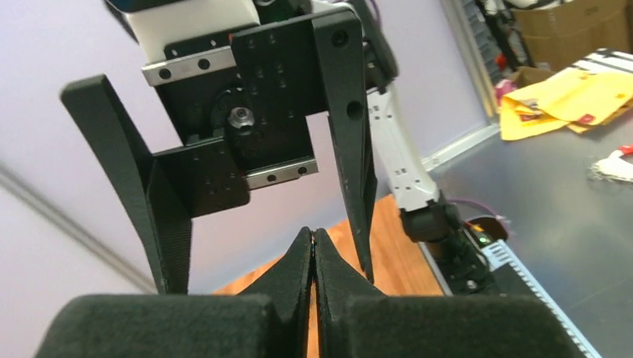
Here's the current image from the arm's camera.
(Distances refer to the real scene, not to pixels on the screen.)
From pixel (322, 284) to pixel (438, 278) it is 24 inches.
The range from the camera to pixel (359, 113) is 7 inches.
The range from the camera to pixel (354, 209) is 7 inches.
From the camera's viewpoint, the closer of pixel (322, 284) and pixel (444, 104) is pixel (322, 284).
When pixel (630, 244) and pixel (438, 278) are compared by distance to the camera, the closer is pixel (630, 244).
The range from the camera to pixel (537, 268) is 22 inches.
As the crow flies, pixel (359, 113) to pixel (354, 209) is 2 inches.
